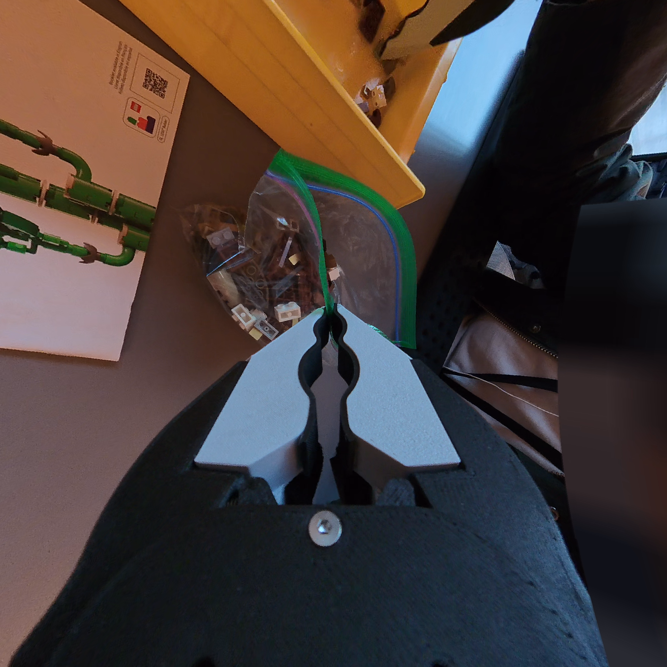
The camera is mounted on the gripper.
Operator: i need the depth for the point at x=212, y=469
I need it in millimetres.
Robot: 64 mm.
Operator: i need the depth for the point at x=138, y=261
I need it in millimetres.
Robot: 189 mm.
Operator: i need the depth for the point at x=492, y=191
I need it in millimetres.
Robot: 375 mm.
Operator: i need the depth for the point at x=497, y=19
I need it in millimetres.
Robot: 341 mm.
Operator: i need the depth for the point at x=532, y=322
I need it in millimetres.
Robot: 358 mm.
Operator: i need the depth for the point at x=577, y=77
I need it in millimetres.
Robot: 248 mm.
